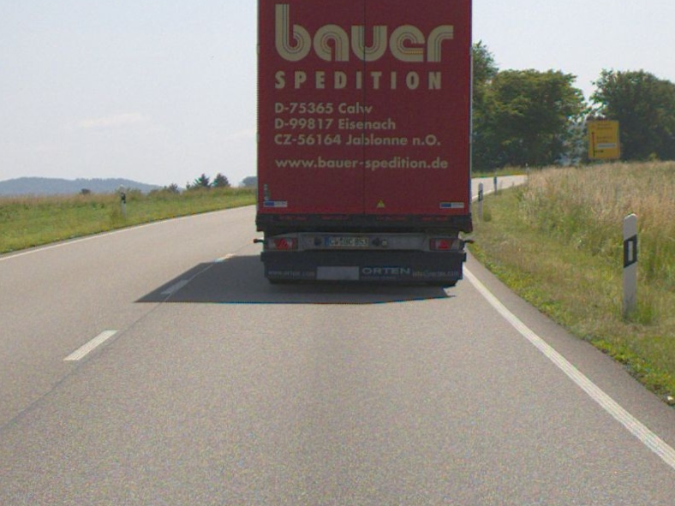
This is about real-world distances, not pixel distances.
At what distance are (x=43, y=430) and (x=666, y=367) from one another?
6.88 m

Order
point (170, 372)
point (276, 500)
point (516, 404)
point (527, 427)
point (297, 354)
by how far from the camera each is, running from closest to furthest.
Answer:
point (276, 500), point (527, 427), point (516, 404), point (170, 372), point (297, 354)

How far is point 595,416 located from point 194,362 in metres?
5.09

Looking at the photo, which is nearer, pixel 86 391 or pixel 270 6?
pixel 86 391

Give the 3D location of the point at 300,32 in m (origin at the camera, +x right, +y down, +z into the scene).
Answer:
(-0.43, -2.54, 33.81)

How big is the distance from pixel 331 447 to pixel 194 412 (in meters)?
2.34

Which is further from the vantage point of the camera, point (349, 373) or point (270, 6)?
point (270, 6)

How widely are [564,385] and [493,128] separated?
13.5 meters

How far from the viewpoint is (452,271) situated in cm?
3394

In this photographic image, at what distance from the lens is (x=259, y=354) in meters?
23.5

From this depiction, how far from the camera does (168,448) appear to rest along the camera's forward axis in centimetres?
1563

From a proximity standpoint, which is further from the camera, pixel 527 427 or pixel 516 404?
pixel 516 404

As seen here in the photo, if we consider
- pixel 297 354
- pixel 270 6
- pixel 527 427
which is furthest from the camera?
pixel 270 6

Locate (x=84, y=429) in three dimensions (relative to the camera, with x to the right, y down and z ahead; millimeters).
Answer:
(-1447, 1001, 16770)

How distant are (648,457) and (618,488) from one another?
161 centimetres

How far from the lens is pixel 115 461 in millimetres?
14973

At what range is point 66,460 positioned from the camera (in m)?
15.1

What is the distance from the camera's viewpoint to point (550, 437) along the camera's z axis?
16649 millimetres

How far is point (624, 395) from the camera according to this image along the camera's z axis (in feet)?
64.5

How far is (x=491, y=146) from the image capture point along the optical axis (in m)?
33.6

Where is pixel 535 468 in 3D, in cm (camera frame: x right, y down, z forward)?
(101, 109, 1498)

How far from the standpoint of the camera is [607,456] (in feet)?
51.0

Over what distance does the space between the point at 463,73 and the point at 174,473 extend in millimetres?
19633
